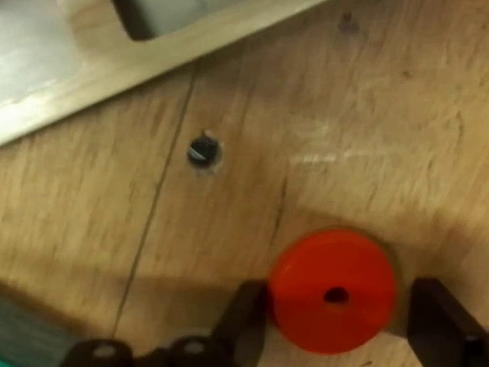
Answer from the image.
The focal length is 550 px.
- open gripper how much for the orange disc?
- about 36 millimeters
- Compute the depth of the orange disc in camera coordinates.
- about 155 millimeters
